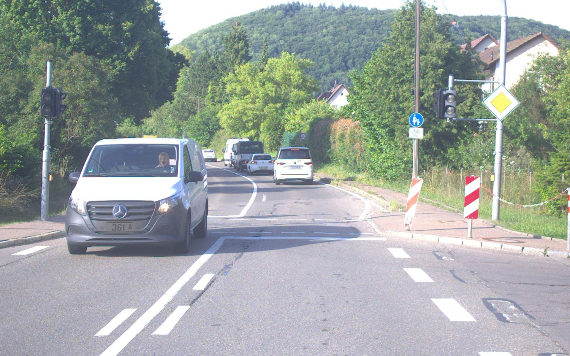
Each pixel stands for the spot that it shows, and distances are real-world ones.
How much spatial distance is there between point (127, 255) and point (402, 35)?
3167 centimetres

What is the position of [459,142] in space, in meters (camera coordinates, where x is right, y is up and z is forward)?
(7.73, 1.40, 44.61)

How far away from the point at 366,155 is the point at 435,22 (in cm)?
1542

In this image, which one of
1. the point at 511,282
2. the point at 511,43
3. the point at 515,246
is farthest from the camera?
the point at 511,43

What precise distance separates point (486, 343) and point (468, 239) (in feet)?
31.4

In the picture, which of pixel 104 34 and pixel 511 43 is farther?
pixel 511 43

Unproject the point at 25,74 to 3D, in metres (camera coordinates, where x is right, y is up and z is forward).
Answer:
(-10.02, 3.85, 39.55)

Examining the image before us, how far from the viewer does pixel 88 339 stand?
8.75m

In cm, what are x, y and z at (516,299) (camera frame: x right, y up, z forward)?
(254, -136, 1111)

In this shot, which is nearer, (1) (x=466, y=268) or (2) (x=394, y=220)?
(1) (x=466, y=268)

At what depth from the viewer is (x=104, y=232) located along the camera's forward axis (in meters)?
15.9

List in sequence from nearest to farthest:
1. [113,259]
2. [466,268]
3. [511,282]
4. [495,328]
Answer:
[495,328] < [511,282] < [466,268] < [113,259]

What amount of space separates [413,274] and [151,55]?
177ft

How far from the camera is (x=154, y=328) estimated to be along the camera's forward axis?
923cm

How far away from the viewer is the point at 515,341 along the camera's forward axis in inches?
343

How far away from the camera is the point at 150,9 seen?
63.0m

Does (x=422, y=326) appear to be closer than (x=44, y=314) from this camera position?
Yes

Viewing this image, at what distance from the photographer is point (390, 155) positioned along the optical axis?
1957 inches

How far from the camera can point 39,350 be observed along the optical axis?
26.8 feet

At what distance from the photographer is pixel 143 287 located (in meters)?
12.0

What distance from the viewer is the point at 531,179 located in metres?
29.6

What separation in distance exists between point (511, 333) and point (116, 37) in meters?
54.3

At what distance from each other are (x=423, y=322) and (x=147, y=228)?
7402mm
